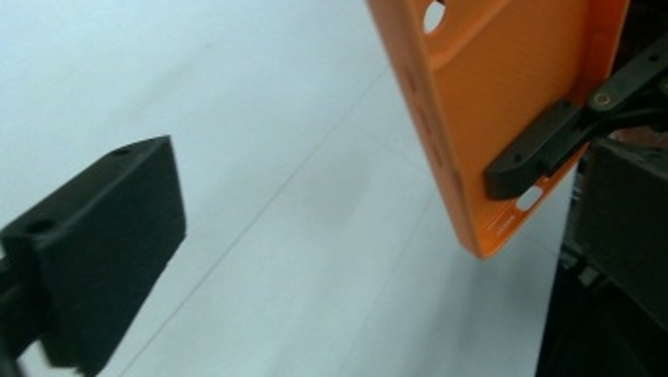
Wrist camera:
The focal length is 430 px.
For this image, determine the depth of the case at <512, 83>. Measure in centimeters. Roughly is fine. Approximately 13 cm.
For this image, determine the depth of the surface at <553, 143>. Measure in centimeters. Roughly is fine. Estimated at 15 cm.
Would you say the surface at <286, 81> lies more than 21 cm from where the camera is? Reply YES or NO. YES
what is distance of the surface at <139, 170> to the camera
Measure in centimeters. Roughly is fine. The surface at <139, 170> sits about 8 cm away.
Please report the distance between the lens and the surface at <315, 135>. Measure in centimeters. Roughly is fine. Somewhere near 32 cm.
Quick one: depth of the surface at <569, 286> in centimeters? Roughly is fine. Roughly 32 cm from the viewpoint.
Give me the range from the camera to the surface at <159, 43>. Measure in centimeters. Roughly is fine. Around 33 cm.
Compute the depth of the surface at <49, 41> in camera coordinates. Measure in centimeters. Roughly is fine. Its depth is about 30 cm.
